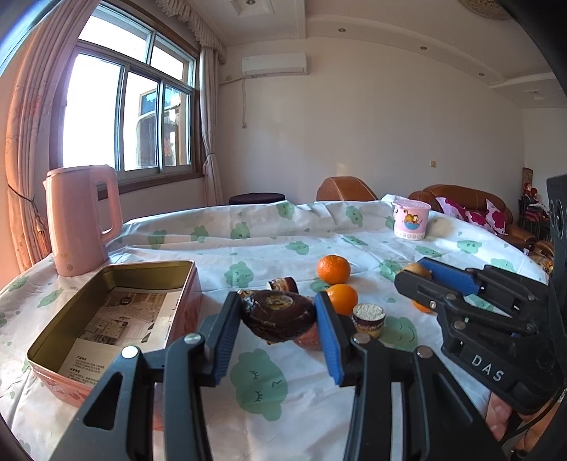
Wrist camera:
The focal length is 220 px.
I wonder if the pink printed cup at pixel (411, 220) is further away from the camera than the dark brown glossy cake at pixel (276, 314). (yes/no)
Yes
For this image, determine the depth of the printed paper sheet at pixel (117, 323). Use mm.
193 millimeters
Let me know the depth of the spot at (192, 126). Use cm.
200.4 centimeters
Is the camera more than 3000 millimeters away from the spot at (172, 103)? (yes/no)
No
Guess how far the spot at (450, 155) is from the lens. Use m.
2.089 meters
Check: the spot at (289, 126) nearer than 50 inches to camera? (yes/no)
No
